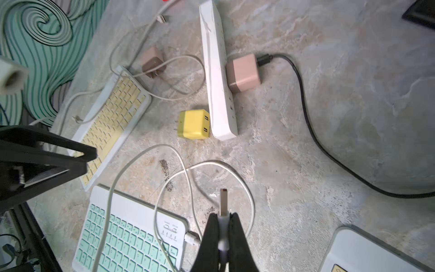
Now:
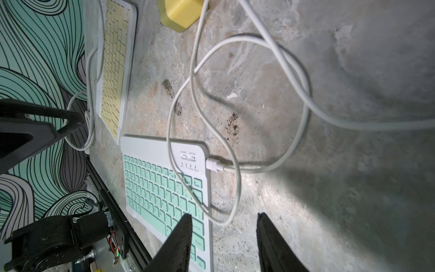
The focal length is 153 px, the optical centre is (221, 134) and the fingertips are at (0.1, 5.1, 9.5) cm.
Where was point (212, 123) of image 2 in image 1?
[195, 208]
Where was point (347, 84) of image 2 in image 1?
[270, 215]
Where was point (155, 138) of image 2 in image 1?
[139, 201]
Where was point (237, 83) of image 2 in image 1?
[217, 189]
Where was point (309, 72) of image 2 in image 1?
[255, 201]
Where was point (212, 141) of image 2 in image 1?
[193, 220]
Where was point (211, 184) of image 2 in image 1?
[184, 253]
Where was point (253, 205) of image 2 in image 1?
out of view
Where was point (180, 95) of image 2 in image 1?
[174, 177]
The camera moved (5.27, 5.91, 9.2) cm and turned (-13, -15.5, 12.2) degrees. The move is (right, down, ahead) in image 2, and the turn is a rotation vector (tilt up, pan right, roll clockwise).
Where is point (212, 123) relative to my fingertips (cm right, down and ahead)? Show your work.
Match in image 1: (195, 208)
Lens distortion: small, but non-square pixels can throw off triangulation
Depth by eye ≈ 15.7 cm
Right of the camera = (x − centre x) × depth / focal length = (212 − 221) × 15.7 / 153 = -0.9 cm
Down from the camera = (y − centre y) × depth / focal length = (123 − 134) × 15.7 / 153 = -1.1 cm
From the fingertips = (right, down, depth) − fingertips = (-0.9, -1.1, 15.7) − (0.1, 5.1, 9.5) = (-1.0, -6.2, 6.2) cm
Between the fingers? no
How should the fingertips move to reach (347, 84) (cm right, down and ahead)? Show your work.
Match in image 1: (270, 215)
Lens distortion: small, but non-square pixels can throw off triangulation
Depth by eye ≈ 9.0 cm
Right of the camera = (x − centre x) × depth / focal length = (347 − 221) × 9.0 / 153 = 7.4 cm
Down from the camera = (y − centre y) × depth / focal length = (84 − 134) × 9.0 / 153 = -2.9 cm
From the fingertips = (right, down, depth) − fingertips = (7.4, -2.9, 9.0) − (0.1, 5.1, 9.5) = (7.3, -8.0, -0.5) cm
Between the fingers? no
